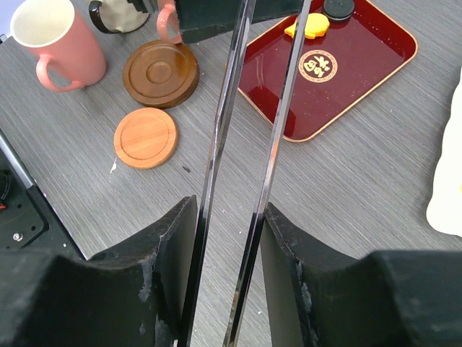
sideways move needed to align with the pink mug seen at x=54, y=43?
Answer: 21.2 centimeters to the left.
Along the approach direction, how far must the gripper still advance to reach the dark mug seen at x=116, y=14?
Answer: 36.6 centimeters.
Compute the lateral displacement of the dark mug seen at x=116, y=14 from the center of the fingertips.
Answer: 17.2 centimeters to the left.
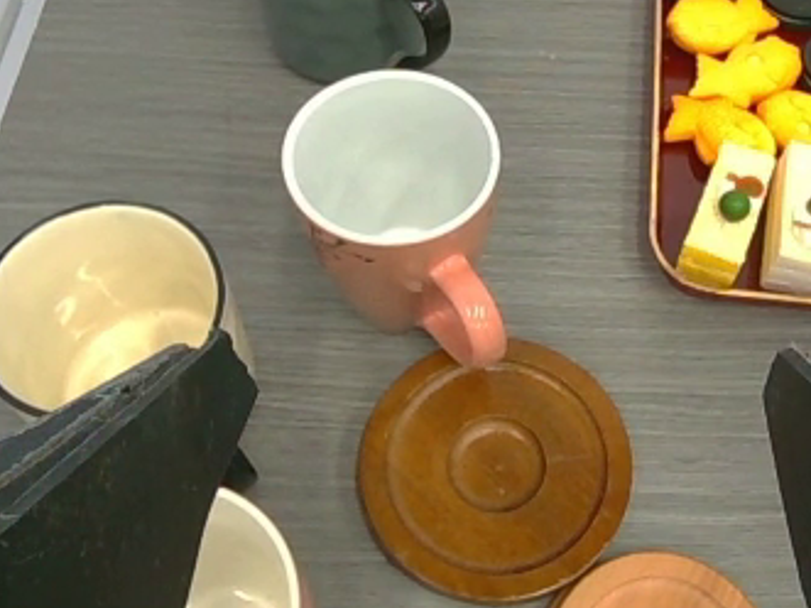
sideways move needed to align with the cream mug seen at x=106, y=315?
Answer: 16.9 centimeters to the left.
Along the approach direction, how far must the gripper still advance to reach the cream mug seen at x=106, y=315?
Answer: 15.7 centimeters.
